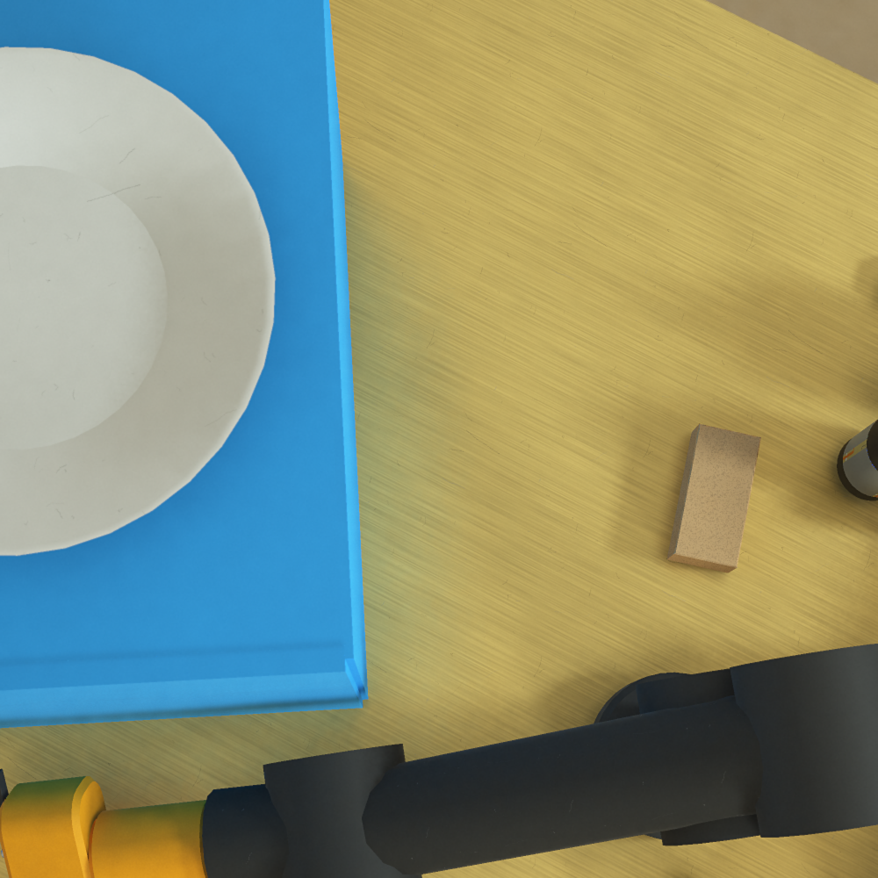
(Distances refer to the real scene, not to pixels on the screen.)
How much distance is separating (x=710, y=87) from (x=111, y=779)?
0.60 metres

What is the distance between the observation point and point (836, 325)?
1.11m

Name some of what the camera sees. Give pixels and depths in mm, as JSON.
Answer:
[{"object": "box", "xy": [714, 498], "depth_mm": 1056}]

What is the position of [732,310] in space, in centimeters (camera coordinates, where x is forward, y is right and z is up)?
(111.1, 19.3, 8.5)

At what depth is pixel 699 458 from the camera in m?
1.06

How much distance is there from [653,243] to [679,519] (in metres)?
0.19

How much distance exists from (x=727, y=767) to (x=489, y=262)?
418mm

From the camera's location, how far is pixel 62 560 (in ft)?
2.22

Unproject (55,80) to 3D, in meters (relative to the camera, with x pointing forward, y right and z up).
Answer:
(0.699, -0.158, 0.148)

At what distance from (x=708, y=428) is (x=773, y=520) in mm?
77

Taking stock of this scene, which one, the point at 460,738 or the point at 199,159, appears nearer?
the point at 199,159

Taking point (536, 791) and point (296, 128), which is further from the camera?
point (536, 791)

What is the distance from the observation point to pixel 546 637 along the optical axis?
1.07 metres

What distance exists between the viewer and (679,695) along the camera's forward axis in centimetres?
85.3

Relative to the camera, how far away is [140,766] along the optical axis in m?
1.04

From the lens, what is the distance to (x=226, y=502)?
0.68 metres

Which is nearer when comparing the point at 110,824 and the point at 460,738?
the point at 110,824

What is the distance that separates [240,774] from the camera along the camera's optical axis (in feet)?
3.43
